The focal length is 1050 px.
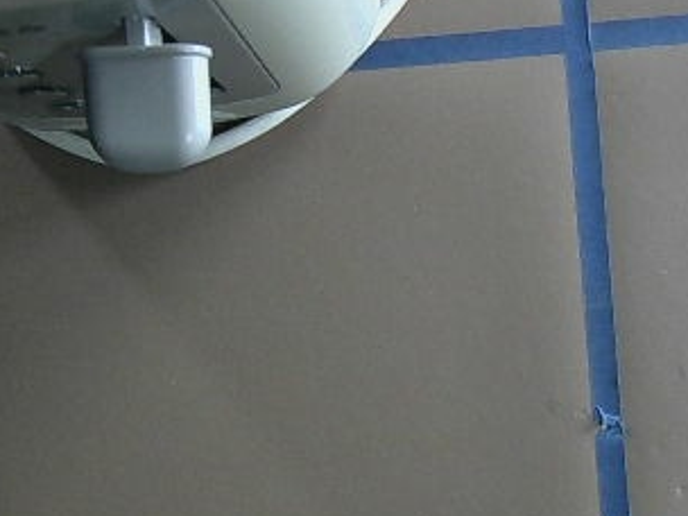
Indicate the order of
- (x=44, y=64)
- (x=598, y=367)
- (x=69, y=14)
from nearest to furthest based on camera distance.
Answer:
(x=69, y=14) → (x=44, y=64) → (x=598, y=367)

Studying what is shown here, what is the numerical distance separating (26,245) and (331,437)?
12.4 centimetres

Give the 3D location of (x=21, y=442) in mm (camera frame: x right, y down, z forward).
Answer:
(-110, 64, 371)

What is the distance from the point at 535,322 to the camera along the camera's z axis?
35.6 cm

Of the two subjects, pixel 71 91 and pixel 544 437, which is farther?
pixel 544 437

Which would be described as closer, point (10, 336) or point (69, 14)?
point (69, 14)

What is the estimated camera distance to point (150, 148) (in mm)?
234

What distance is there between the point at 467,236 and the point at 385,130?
0.046 meters

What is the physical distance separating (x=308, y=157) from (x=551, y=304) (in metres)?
0.097

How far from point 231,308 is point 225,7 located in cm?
14.7

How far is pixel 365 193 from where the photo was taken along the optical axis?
0.365 metres

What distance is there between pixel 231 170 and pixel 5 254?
0.083 metres

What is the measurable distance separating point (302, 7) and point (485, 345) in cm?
14.2

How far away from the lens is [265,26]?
261 millimetres

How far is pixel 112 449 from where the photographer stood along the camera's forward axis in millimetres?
368

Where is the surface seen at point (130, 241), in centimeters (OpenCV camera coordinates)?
(-7.3, -0.5, 37.2)

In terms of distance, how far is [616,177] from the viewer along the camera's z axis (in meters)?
0.357

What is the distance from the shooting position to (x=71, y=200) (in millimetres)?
375

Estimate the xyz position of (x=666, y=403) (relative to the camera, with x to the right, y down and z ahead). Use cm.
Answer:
(11.0, 5.0, 35.0)

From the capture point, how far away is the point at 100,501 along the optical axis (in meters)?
0.367

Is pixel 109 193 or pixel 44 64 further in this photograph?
pixel 109 193

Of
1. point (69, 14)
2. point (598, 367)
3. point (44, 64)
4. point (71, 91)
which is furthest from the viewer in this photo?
point (598, 367)

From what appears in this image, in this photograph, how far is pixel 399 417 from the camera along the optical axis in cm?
35.9
